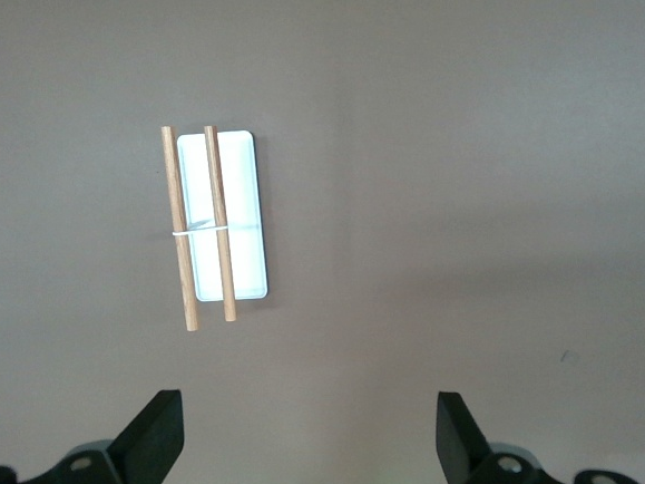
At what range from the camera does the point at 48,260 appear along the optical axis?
0.66 m

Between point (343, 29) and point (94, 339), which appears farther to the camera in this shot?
point (94, 339)

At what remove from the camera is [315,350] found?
0.66 m

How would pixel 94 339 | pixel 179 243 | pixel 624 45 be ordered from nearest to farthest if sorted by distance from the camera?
pixel 179 243 < pixel 624 45 < pixel 94 339

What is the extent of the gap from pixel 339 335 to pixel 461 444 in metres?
0.55

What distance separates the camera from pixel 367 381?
665 mm

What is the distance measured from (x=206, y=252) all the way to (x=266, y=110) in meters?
0.22

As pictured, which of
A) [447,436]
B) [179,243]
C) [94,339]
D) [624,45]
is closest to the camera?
[447,436]

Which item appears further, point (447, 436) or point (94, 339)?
point (94, 339)

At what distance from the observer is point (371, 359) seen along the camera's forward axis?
2.162 feet

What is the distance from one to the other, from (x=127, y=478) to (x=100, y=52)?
2.117 ft

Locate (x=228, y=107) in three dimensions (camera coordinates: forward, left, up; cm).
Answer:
(61.5, 13.1, 18.8)

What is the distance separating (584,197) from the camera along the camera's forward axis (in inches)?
23.98

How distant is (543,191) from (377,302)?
0.949 feet

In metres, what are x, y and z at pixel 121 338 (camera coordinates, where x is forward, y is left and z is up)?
(0.672, 0.310, -0.150)

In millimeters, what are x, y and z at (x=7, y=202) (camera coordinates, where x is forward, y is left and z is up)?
(649, 464, 58)

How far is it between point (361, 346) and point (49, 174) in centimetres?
52.5

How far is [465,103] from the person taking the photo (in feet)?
1.96

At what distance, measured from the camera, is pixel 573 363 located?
2.117 ft

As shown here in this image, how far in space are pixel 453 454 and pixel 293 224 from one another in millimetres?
523

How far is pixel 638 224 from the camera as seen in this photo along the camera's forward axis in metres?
0.61

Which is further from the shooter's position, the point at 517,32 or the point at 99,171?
the point at 99,171

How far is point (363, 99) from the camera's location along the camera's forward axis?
1.984 feet
